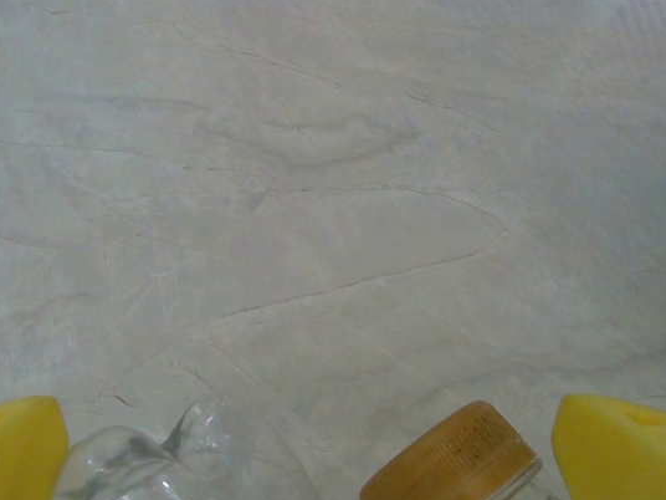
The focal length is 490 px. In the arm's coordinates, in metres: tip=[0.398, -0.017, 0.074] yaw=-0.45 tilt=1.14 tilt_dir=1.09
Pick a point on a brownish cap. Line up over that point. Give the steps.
Brownish cap: at (409, 484)
Going straight down, the gripper lands at: (293, 487)
Offset right in the picture ≈ 0.024 m
Offset up in the picture ≈ -0.005 m
Picture right, in the arm's axes = (cos(yaw), sin(yaw)) = (cos(-0.45), sin(-0.45)) = (0.900, -0.435)
Picture up, in the arm's axes = (-sin(yaw), cos(yaw)) = (0.435, 0.900)
Move = offset right · picture right + offset up · picture up = 0.024 · (0.900, -0.435) + (-0.005) · (0.435, 0.900) = (0.019, -0.015) m
Target = tip + move = (0.398, -0.017) + (0.019, -0.015) = (0.417, -0.032) m
Distance to move = √(0.019² + (-0.015)²) = 0.024 m
Lined up before moving (within 0.02 m)? 0.024 ≥ 0.02, so no
